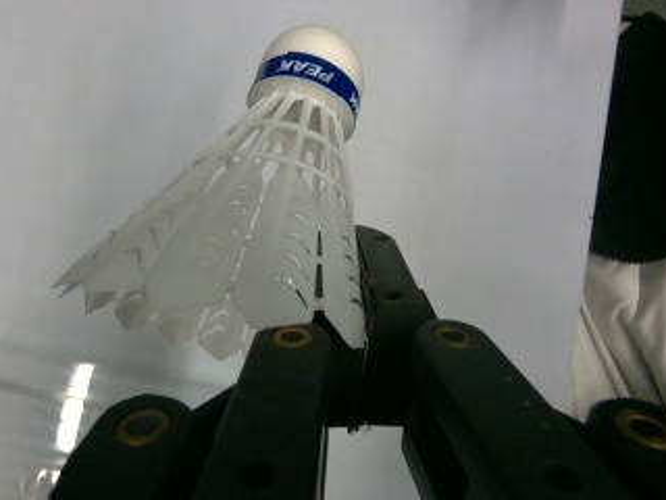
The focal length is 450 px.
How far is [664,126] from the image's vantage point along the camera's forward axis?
1.068ft

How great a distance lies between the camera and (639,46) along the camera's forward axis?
35.7 cm

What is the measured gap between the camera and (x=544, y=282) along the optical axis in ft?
1.00

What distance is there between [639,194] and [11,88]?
424mm

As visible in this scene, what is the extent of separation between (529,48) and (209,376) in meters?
0.30

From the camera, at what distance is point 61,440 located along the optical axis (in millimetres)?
257

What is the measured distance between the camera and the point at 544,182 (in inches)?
12.19

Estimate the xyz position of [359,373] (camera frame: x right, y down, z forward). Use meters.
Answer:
(0.004, 0.022, 0.081)

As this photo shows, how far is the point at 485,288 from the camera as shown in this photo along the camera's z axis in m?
0.30

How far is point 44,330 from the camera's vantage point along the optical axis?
0.26 metres

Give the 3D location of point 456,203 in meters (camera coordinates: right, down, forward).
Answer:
(0.080, -0.031, 0.301)

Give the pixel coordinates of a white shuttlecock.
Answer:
[252,228]

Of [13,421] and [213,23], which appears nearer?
[13,421]

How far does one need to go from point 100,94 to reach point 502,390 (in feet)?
0.97

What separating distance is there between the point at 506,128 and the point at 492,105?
0.02 meters

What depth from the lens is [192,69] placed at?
11.19 inches

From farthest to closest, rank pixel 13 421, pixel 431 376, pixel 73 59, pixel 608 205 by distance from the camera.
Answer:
pixel 608 205 > pixel 73 59 > pixel 13 421 > pixel 431 376

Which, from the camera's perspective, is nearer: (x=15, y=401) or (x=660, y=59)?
(x=15, y=401)
